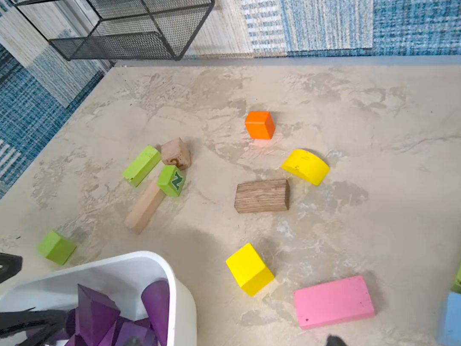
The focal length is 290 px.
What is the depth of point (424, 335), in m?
0.220
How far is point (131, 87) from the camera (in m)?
0.618
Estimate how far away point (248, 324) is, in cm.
27.3
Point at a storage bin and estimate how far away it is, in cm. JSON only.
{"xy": [184, 316], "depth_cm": 25.6}
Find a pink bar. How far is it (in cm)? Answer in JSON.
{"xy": [334, 300], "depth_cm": 24.2}
